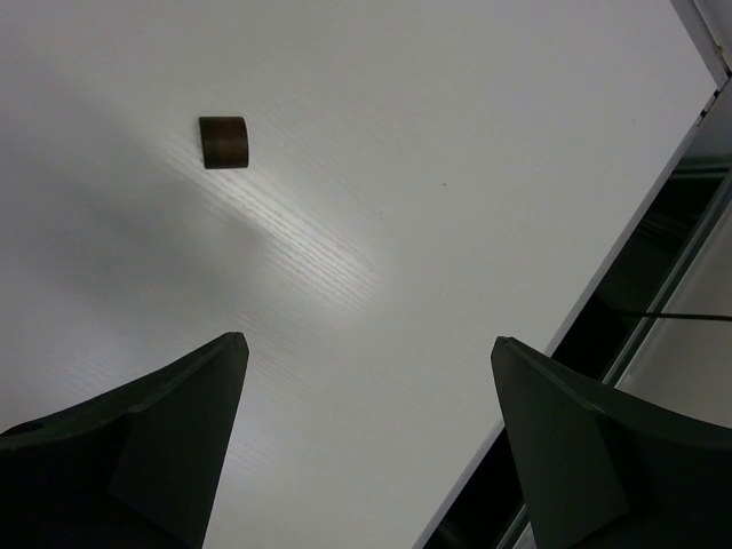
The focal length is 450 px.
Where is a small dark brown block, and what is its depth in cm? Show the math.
Pixel: (224, 140)
Endpoints: (224, 117), (224, 168)
Span in pixels = 168 − 117 = 51 px
True span ≈ 3.4 cm
Distance = focal length × true span ÷ span in pixels = 450 × 3.4 ÷ 51 = 30.0 cm
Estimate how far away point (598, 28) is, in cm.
41.4
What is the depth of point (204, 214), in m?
0.317
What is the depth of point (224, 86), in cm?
30.6
